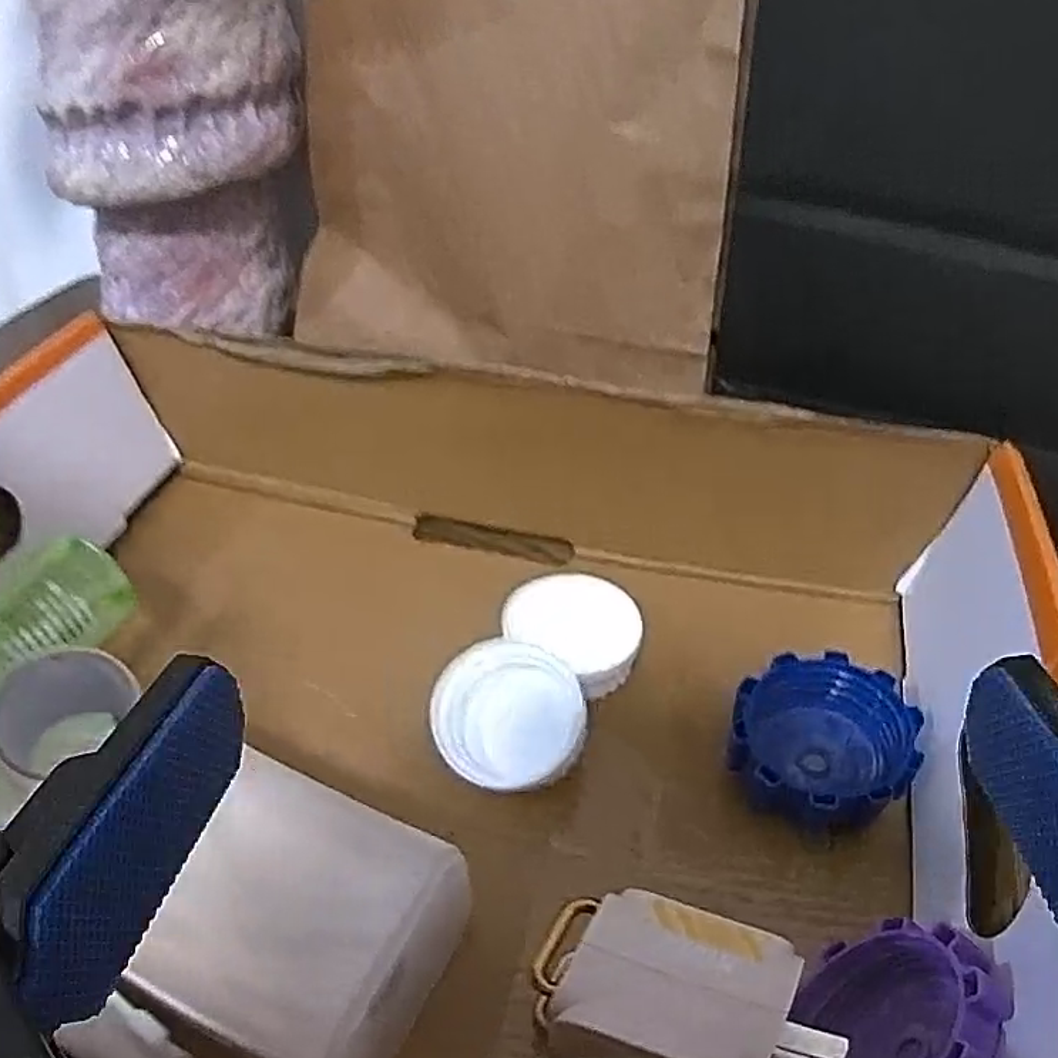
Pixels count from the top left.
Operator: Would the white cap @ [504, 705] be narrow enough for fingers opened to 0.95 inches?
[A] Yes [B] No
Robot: [B]
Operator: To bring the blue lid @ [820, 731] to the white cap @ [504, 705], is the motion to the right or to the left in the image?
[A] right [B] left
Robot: [B]
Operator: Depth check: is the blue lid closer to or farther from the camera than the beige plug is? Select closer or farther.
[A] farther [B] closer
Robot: [A]
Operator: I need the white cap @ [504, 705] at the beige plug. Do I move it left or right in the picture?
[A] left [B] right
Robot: [B]
